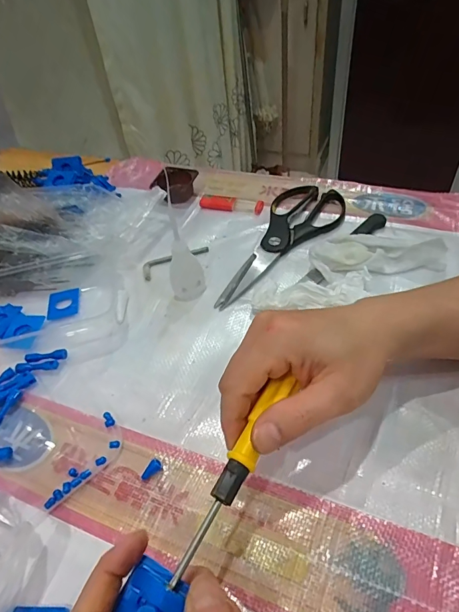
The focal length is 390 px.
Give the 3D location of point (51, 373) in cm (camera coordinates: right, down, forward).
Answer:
(-16.2, 6.1, 35.4)

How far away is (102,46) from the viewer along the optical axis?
94.5 cm

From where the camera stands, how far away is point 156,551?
0.253 m

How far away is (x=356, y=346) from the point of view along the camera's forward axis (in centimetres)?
22.8

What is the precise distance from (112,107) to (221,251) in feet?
2.651

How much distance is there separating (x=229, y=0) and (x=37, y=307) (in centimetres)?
133.9

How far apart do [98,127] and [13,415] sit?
3.061ft

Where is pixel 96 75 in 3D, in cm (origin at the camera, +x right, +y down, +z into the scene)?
(-33.4, -57.9, 97.8)

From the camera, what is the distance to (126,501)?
27.4 cm

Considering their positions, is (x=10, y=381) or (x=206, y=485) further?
(x=10, y=381)

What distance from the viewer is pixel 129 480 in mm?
283

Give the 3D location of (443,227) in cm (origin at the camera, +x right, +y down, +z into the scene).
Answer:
(24.3, -9.0, 44.2)

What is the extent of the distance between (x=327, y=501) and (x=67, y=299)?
12.45 inches

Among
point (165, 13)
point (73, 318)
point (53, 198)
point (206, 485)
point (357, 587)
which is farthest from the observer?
point (165, 13)

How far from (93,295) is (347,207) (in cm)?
31.9

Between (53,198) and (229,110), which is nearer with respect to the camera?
(53,198)

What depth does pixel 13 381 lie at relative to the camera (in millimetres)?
347

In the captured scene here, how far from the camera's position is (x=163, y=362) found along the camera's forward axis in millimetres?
353

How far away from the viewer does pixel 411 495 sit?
259mm

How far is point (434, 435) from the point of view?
28.3cm

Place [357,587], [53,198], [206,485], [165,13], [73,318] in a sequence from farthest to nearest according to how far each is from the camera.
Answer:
[165,13] → [53,198] → [73,318] → [206,485] → [357,587]

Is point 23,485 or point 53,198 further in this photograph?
point 53,198

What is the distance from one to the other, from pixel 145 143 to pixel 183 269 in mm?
880
